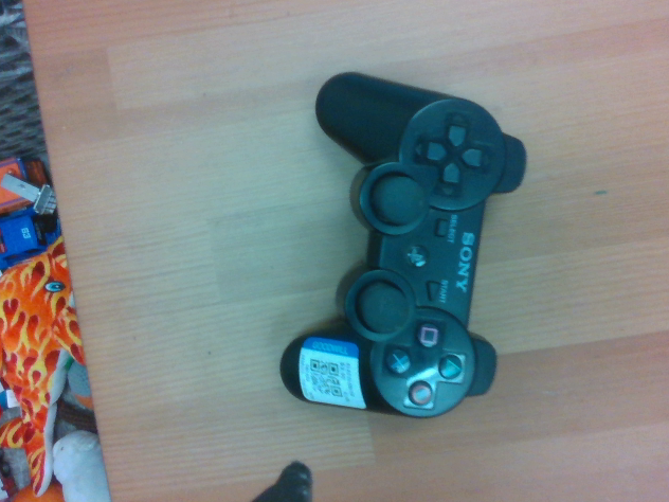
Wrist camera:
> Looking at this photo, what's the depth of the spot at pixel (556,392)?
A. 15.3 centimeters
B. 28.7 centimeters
B
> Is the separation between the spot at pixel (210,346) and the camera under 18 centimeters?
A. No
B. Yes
A
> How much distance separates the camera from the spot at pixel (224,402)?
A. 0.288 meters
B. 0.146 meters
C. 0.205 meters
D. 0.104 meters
A
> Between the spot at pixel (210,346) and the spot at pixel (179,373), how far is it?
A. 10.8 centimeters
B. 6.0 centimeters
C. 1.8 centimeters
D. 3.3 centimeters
C
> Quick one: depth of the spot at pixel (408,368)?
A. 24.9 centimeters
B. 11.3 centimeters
A
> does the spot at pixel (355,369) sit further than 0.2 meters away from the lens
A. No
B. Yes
B
